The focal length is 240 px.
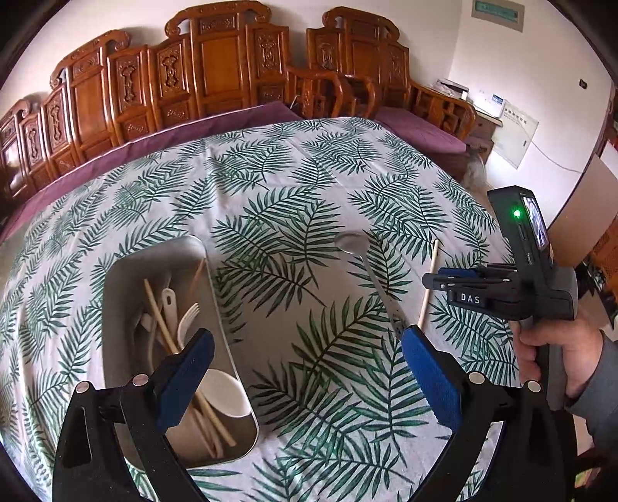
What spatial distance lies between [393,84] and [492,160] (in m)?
0.92

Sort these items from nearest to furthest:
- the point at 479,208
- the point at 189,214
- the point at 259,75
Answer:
the point at 189,214 < the point at 479,208 < the point at 259,75

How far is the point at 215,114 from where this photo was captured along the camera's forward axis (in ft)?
3.04

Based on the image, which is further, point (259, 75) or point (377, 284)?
point (259, 75)

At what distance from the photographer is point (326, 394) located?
189mm

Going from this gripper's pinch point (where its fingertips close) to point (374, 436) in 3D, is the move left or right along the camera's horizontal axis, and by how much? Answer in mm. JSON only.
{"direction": "right", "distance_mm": 58}

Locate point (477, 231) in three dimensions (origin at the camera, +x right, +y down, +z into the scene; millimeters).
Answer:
(299, -55, 343)

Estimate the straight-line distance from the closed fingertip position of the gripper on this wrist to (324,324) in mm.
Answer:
105

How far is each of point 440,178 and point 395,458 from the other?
0.51 metres

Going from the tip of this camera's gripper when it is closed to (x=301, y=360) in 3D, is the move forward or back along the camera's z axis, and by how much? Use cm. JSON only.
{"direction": "forward", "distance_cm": 7.7}

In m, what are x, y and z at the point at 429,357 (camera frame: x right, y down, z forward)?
(0.052, 0.041, 0.087)

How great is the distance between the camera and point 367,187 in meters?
0.38

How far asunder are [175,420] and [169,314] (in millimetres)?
171

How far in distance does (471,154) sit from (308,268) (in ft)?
5.40

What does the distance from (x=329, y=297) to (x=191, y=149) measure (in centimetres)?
45.5

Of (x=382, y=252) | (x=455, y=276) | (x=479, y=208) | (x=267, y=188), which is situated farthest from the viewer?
(x=479, y=208)

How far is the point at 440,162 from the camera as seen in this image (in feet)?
3.03

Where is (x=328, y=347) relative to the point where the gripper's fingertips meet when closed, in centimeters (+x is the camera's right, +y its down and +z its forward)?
(1.9, 4.6, 8.6)

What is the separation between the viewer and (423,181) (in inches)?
16.63

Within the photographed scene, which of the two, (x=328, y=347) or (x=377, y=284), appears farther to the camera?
(x=377, y=284)

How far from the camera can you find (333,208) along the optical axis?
33.9cm

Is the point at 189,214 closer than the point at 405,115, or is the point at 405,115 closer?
the point at 189,214

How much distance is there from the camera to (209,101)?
0.87 metres

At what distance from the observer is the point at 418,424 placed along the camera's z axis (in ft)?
0.55

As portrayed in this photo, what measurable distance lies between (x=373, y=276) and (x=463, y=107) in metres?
1.26

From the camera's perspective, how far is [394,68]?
1.03 m

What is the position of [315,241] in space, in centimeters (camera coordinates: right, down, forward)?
(0.9, -2.7, 29.8)
